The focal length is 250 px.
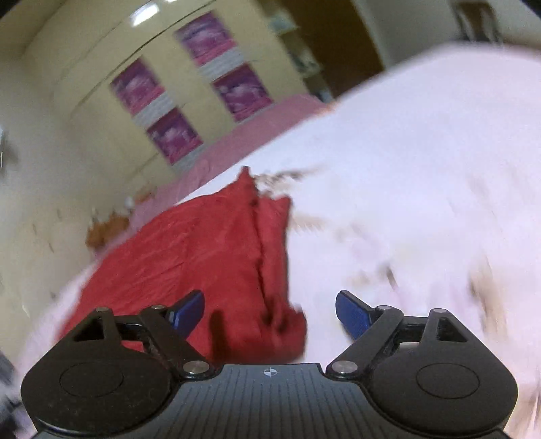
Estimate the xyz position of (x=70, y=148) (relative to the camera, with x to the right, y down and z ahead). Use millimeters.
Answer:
(-1681, -712, 1518)

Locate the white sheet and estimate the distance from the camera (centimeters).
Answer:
(423, 203), 18.1 centimeters

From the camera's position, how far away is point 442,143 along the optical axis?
209 millimetres

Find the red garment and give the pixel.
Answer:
(210,257)

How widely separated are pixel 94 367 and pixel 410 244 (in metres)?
0.19

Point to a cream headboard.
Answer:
(189, 92)

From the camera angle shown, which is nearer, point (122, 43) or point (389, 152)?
point (389, 152)

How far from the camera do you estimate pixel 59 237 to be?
1.17 m

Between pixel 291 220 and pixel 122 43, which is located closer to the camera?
pixel 291 220

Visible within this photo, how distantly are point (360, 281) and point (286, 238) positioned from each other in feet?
0.27

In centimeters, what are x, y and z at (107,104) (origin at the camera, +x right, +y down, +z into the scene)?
(-140.4, -109.0, 160.4)

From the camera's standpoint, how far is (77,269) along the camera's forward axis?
3.996ft

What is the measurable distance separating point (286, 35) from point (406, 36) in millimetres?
1170

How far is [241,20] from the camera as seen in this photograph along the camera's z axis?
145.8 centimetres

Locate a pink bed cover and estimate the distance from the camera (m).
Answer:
[257, 118], 1.575 m

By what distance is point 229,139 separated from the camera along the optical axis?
1552 millimetres

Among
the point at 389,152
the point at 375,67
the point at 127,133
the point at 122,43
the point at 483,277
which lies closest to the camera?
the point at 483,277

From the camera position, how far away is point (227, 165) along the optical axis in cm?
123.5

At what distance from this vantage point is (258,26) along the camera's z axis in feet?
4.97

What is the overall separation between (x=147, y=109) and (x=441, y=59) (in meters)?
2.08

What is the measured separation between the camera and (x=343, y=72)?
7.233ft
